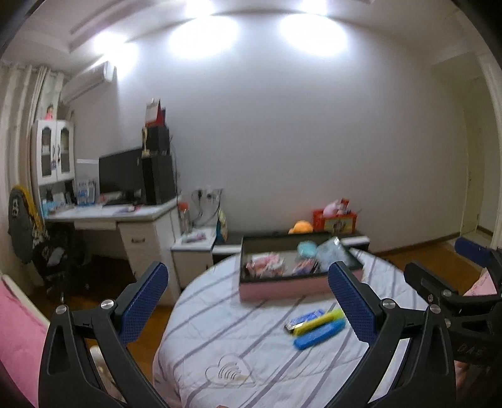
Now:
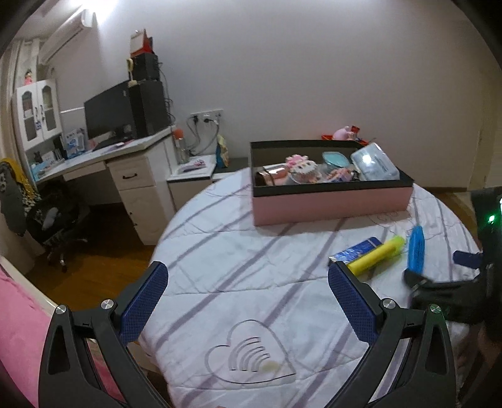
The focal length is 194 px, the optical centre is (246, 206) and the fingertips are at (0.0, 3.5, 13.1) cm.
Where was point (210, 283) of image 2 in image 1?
[209, 334]
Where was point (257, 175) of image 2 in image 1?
[244, 267]
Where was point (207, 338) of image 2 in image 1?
[207, 362]
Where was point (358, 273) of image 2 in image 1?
[301, 332]
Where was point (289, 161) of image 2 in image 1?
[267, 258]
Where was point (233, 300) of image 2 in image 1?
[223, 343]
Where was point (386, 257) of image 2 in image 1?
[324, 324]
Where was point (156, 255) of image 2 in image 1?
[174, 314]
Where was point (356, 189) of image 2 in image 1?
[314, 278]
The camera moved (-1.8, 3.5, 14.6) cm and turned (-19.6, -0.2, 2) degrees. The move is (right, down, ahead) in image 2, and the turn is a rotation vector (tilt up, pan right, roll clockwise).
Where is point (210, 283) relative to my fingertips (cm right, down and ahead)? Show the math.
Same point in image 1: (209, 334)
Lens distortion: too large to triangulate
Estimated depth: about 18.8 cm
Right of the camera: about -3.7 cm
Down from the camera: about 8.0 cm
From the fingertips = (right, down, depth) - fingertips = (-3.7, 8.0, 18.8) - (0.0, 3.5, 13.1) = (-3.7, 4.5, 5.7) cm
Is that point where the fingertips would close? no
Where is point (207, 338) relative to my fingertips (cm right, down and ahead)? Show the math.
Same point in image 1: (207, 362)
Lens distortion: too large to triangulate
Estimated depth: about 13.6 cm
Right of the camera: about -3.3 cm
Down from the camera: about 11.3 cm
From the fingertips = (right, down, depth) - fingertips = (-3.3, 11.3, 13.6) - (0.0, 3.5, 13.1) = (-3.3, 7.8, 0.5) cm
Is that point where the fingertips would close? no
